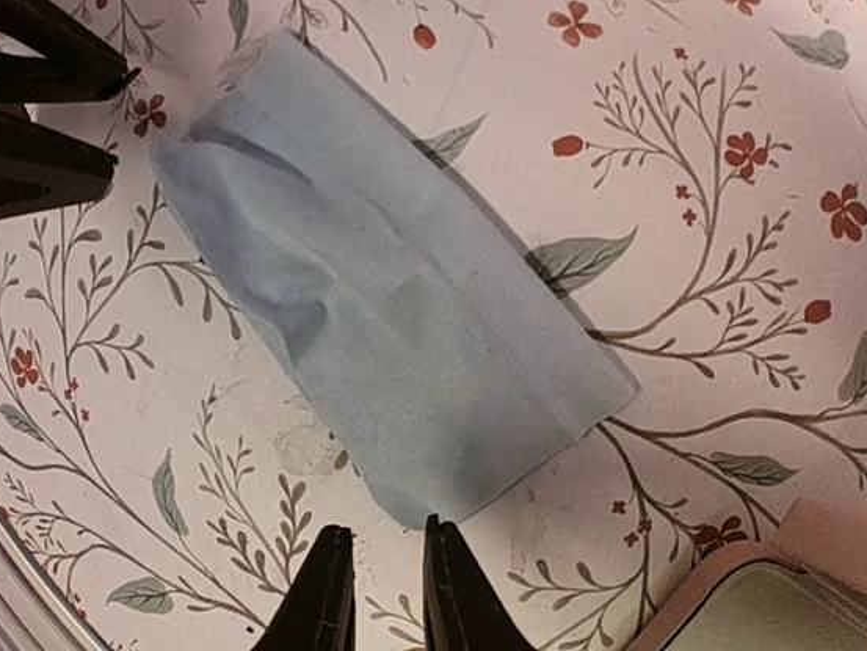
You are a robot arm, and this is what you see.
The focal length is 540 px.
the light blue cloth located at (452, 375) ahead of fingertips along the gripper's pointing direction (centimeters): 5
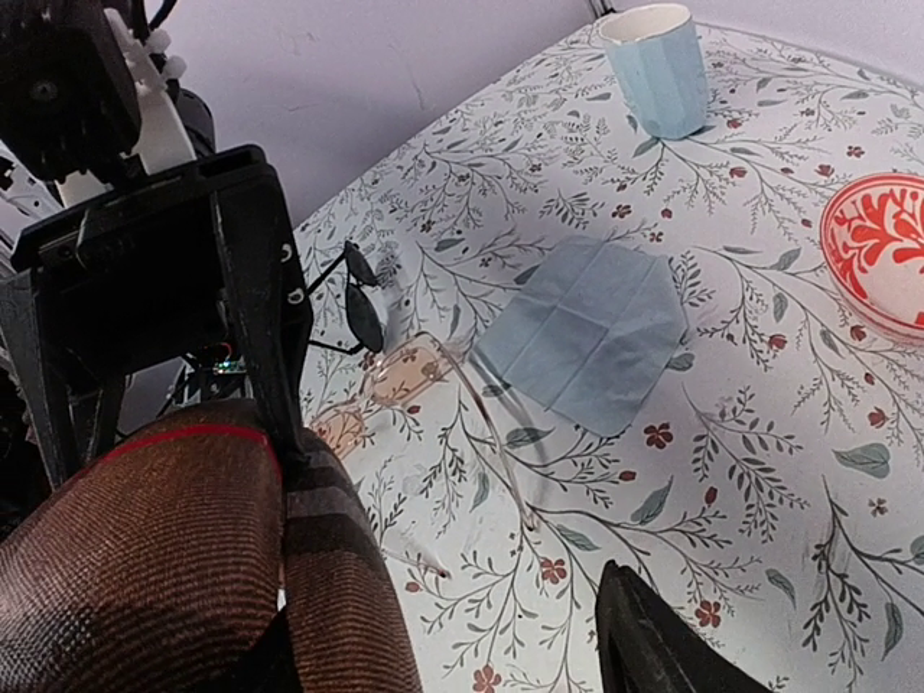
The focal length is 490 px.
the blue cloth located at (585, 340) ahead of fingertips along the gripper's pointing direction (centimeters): 23
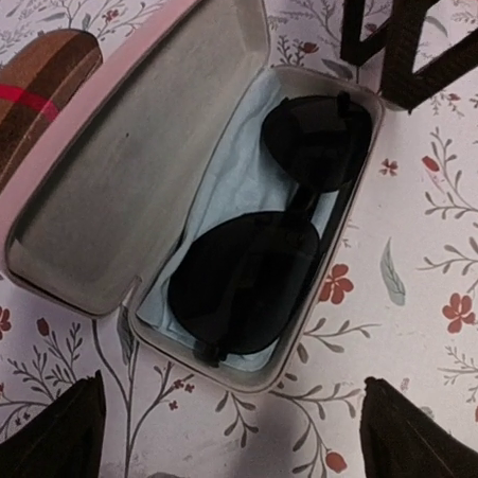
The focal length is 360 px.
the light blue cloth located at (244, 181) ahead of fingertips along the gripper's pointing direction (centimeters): 10
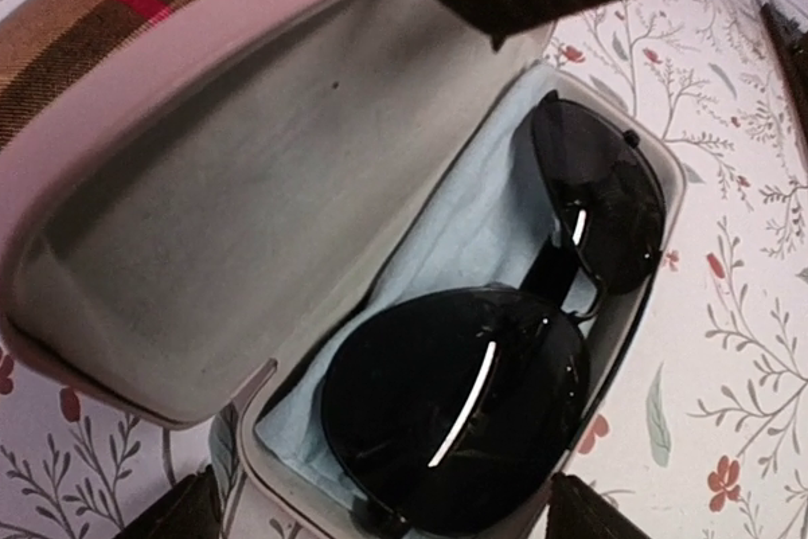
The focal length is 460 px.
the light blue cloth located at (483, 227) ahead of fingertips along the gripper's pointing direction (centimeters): 5
